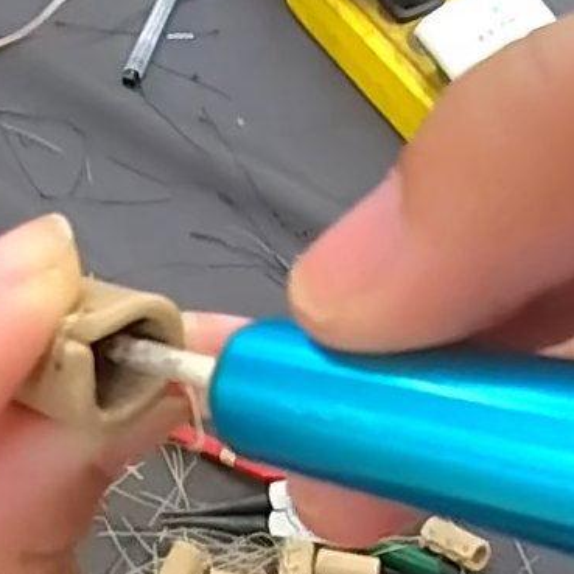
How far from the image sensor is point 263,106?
1.308 ft

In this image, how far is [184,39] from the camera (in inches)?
16.24

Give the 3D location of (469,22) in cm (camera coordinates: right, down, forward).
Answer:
(7.0, -10.2, 33.9)

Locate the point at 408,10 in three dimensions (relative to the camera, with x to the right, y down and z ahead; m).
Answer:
(0.052, -0.119, 0.378)

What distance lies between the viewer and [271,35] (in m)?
0.422

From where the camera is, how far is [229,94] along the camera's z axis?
1.314 feet

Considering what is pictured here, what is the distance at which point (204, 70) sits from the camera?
40.6cm

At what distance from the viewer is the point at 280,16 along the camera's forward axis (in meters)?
0.428

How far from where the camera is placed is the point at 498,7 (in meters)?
0.342

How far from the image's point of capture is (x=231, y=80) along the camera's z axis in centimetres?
40.5

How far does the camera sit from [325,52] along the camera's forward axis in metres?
0.415

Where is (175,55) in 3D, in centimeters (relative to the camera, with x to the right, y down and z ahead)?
(-5.2, -10.7, 40.8)
